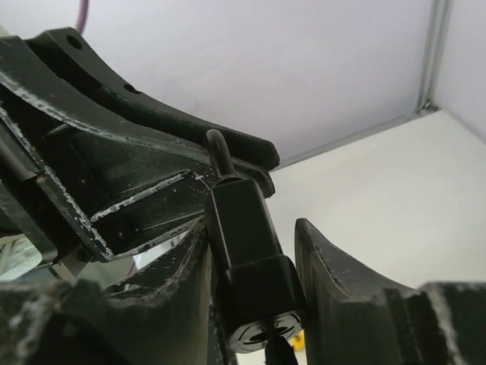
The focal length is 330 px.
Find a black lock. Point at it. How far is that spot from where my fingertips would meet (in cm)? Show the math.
Where the fingertips would meet: at (256, 222), depth ≈ 14.9 cm
Black lock: at (261, 304), depth ≈ 9.9 cm
Forward = object depth − fingertip depth = 9.9 − 14.9 = -5.0 cm
Right of the fingertips ≈ 0.2 cm
Down from the fingertips ≈ 1.9 cm
Straight-line distance = √(forward² + right² + down²) = √((-5.0)² + 0.2² + 1.9²) = 5.4 cm
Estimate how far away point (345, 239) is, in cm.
66.2
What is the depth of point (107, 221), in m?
0.122
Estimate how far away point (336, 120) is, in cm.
92.0
